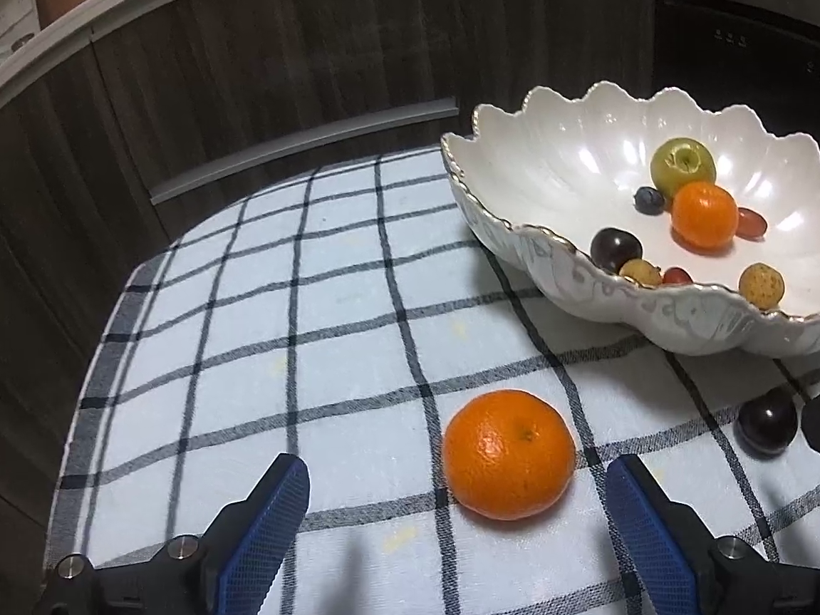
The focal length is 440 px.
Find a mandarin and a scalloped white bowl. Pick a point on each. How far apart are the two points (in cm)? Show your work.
Mandarin: pixel (506, 447), depth: about 13.4 cm
Scalloped white bowl: pixel (551, 173), depth: about 29.8 cm
Offset in the image plane: about 16.5 cm
Depth offset = 29.8 - 13.4 = 16.4 cm
Distance = sqrt(offset in the image plane^2 + depth offset^2) = sqrt(16.5^2 + 16.4^2) = 23.3 cm
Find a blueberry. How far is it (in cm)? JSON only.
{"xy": [649, 199], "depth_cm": 26.3}
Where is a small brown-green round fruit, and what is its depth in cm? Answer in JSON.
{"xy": [681, 160], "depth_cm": 24.6}
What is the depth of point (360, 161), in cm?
39.2
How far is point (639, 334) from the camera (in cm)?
20.8
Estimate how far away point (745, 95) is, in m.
0.501
